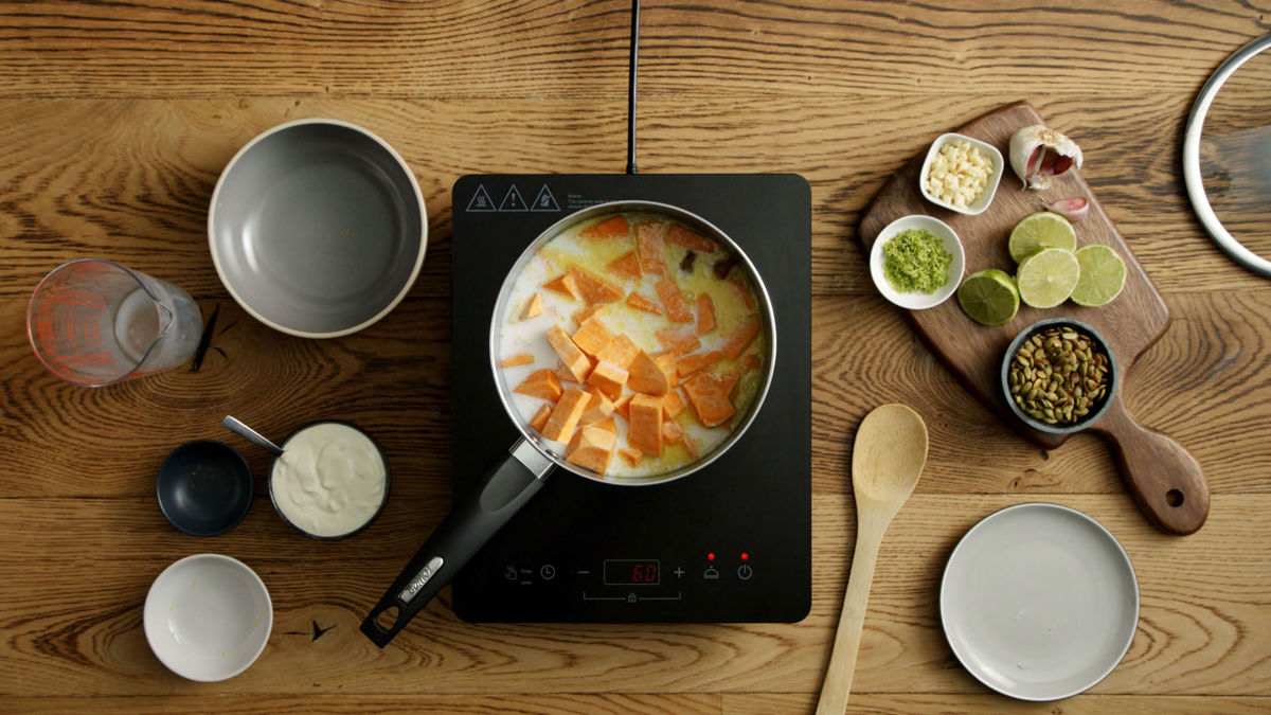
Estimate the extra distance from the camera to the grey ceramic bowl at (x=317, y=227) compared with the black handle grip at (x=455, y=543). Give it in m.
0.135
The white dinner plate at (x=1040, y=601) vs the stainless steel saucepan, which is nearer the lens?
stainless steel saucepan
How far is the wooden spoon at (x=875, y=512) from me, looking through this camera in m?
0.723
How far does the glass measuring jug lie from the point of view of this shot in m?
0.724
